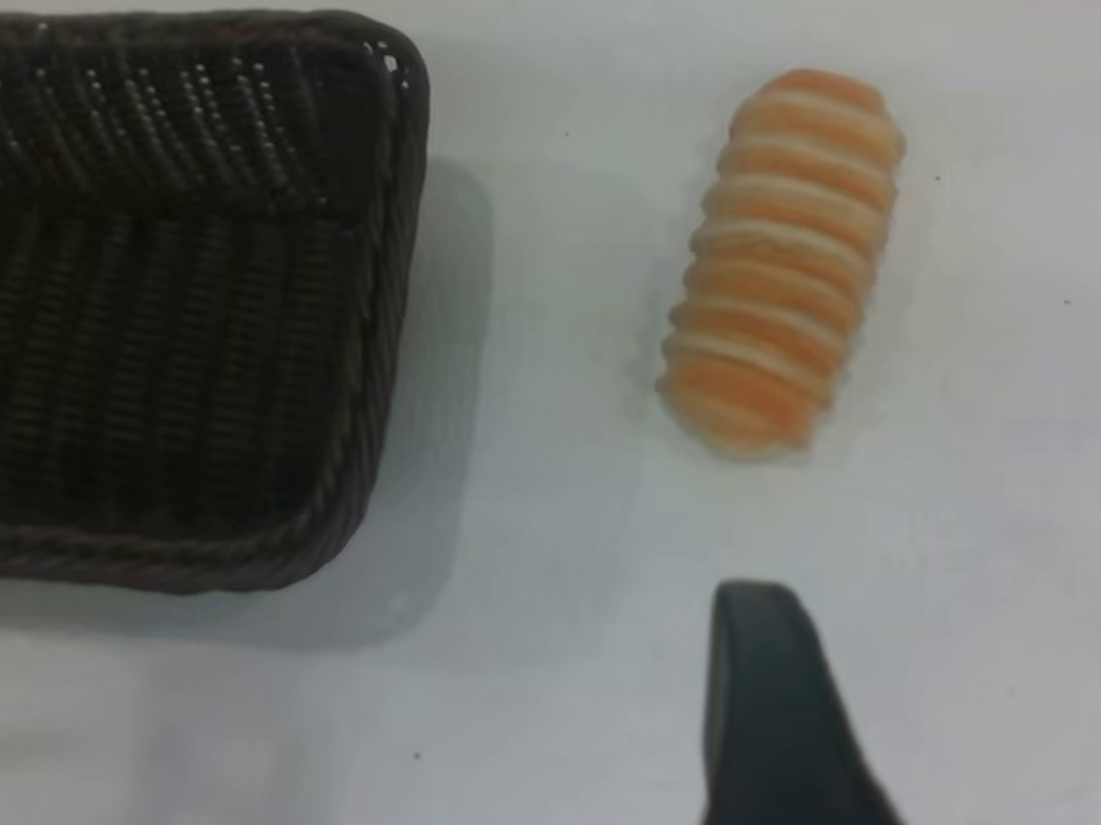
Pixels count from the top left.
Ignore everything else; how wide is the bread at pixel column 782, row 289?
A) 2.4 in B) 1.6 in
A
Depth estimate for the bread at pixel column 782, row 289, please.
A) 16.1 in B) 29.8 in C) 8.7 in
A
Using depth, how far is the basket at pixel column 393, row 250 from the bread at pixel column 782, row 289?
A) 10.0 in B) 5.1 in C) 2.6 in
B
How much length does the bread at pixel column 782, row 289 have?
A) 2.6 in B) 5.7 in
B
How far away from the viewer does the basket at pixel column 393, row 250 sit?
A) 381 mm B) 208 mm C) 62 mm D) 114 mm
A
